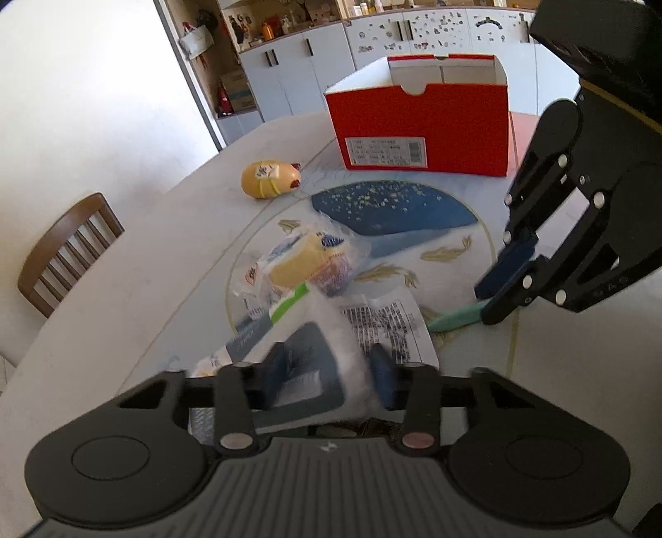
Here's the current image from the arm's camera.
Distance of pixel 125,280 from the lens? 35.8 cm
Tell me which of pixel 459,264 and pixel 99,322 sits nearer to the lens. pixel 459,264
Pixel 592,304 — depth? 10.9 cm
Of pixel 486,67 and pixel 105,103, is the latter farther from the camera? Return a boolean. true
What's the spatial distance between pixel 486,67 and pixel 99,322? 71.7 cm
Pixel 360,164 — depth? 37.8 cm
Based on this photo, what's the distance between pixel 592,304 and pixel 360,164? 32.3 cm
